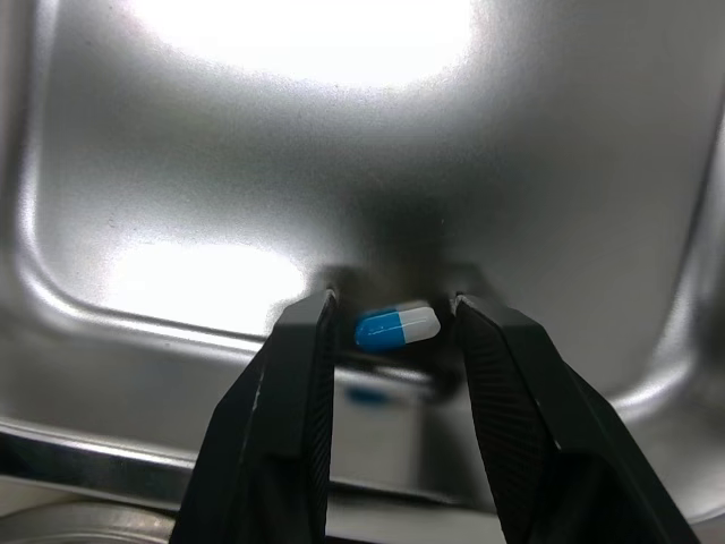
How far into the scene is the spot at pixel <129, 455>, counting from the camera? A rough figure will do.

9 centimeters

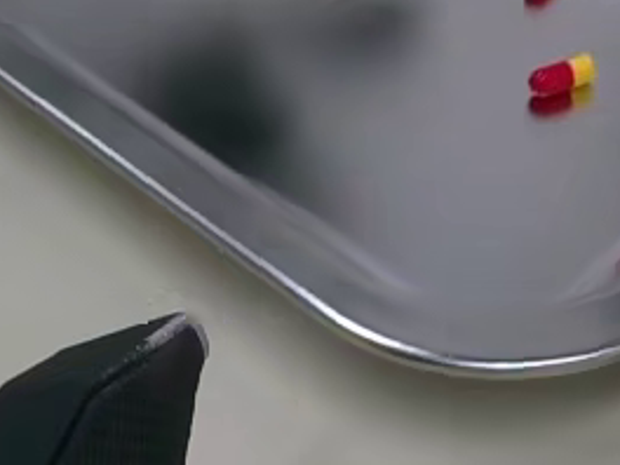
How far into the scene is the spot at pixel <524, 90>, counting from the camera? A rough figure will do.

24 centimeters

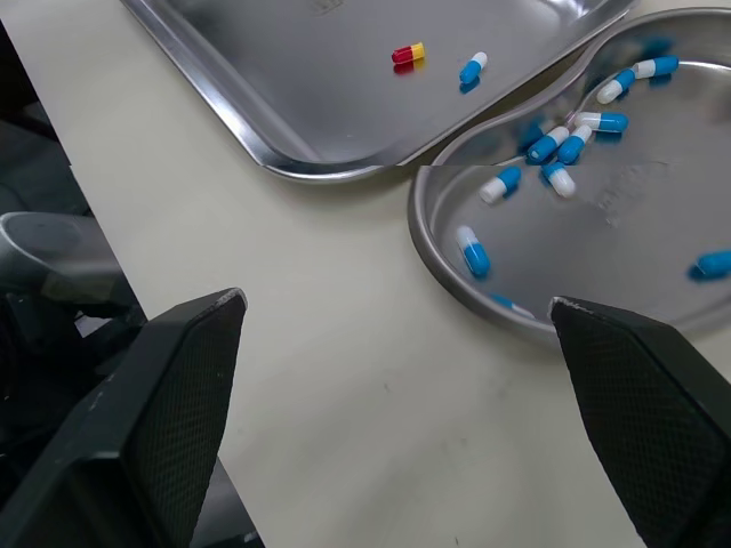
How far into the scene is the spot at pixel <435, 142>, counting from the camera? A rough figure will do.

18 centimeters

